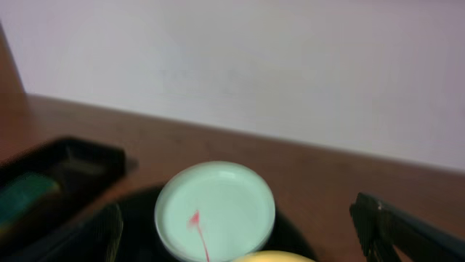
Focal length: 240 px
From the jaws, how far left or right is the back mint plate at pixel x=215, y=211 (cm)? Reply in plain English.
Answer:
Around 2.6 cm left.
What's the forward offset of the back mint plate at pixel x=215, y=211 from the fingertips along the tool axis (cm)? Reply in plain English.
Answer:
Close to 21.8 cm.
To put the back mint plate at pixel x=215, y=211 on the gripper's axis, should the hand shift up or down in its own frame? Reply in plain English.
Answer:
It's down.
